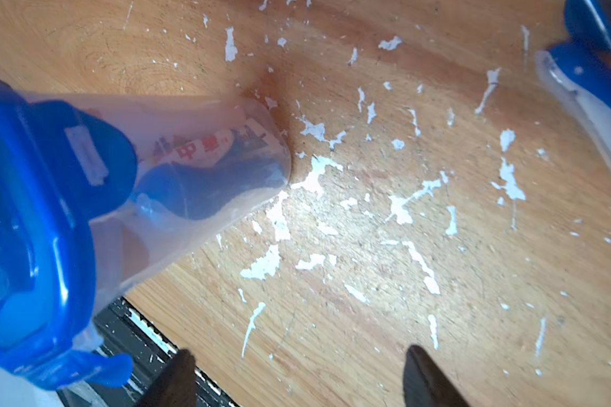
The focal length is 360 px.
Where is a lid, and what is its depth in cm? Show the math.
Position in the image: (21, 169)
Edge pixels: (18, 374), (25, 99)
Size in the image = sqrt((25 - 18)^2 + (374 - 99)^2) = 275 px
Physical size: about 7.7 cm
Depth = focal length * physical size / size in the image = 360 * 7.7 / 275 = 10.1 cm
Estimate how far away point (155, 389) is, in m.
0.078
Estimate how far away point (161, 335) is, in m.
0.310
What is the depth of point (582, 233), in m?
0.167
